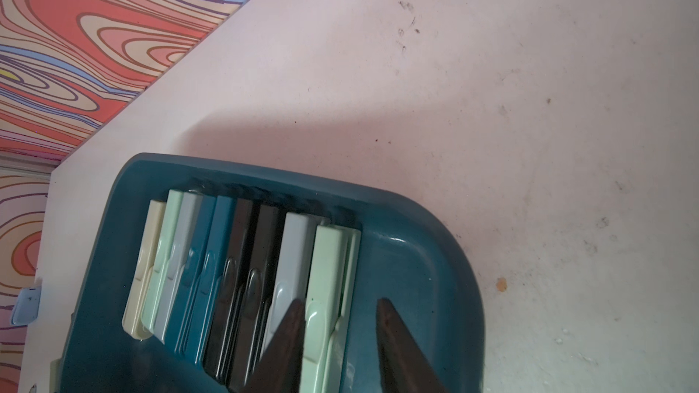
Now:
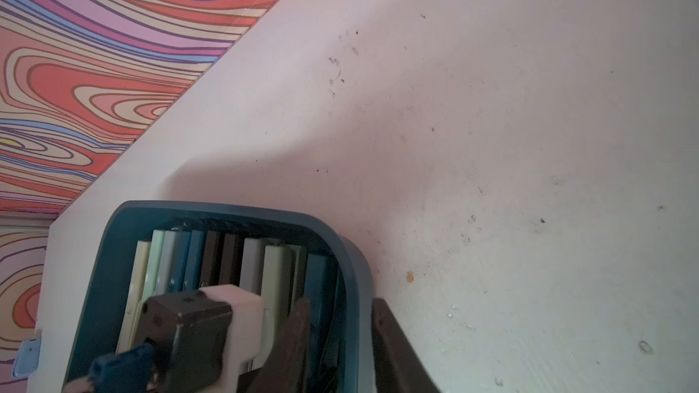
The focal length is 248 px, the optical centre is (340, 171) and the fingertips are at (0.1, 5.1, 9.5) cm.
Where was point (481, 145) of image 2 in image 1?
[624, 127]
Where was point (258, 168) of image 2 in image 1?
[298, 131]
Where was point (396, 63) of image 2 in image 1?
[497, 11]
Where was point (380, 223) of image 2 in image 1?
[462, 213]
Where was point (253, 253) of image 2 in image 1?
[298, 232]
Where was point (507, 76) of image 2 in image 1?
[677, 35]
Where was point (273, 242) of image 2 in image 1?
[319, 221]
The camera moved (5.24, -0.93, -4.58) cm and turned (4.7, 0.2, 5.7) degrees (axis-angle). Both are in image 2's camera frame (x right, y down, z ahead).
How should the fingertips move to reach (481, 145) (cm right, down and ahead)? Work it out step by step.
Match in image 1: (624, 127)
Lens distortion: small
With the camera's turn undone = (624, 127) rotated by (-4.7, -0.2, -5.7) degrees = (613, 121)
Shift in x = 613 - 481 = 132 px
Pixels from centre = 613 - 340 = 273 px
Depth = (focal length · move right - pixels from centre · move ahead) / shift = (248 · 5.24 - 273 · (-4.58)) / 132 = (1299.52 - (-1250.34)) / 132 = 2549.86 / 132 = 19.3 cm
Right of the camera = (x - centre x) · depth / focal length = (481 - 340) · 19.3 / 248 = 11.0 cm
Down from the camera = (y - centre y) · depth / focal length = (145 - 171) · 19.3 / 248 = -2.0 cm
From the fingertips = (right, down, depth) - fingertips = (11.0, -2.0, 19.3) - (0.1, 5.1, 9.5) = (10.9, -7.1, 9.8) cm
Between the fingers? no
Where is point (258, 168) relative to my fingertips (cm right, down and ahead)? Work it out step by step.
Match in image 1: (298, 131)
Lens distortion: small
With the camera's turn undone = (298, 131) rotated by (-4.7, -0.2, -5.7) degrees = (295, 156)
Shift in x = 295 - 258 = 37 px
Pixels from centre = 295 - 340 = -45 px
Depth = (focal length · move right - pixels from centre · move ahead) / shift = (248 · 5.24 - (-45) · (-4.58)) / 37 = (1299.52 - 206.1) / 37 = 1093.42 / 37 = 29.6 cm
Right of the camera = (x - centre x) · depth / focal length = (258 - 340) · 29.6 / 248 = -9.8 cm
Down from the camera = (y - centre y) · depth / focal length = (168 - 171) · 29.6 / 248 = -0.4 cm
From the fingertips = (right, down, depth) - fingertips = (-9.8, -0.4, 29.6) - (0.1, 5.1, 9.5) = (-9.9, -5.5, 20.1) cm
Between the fingers? no
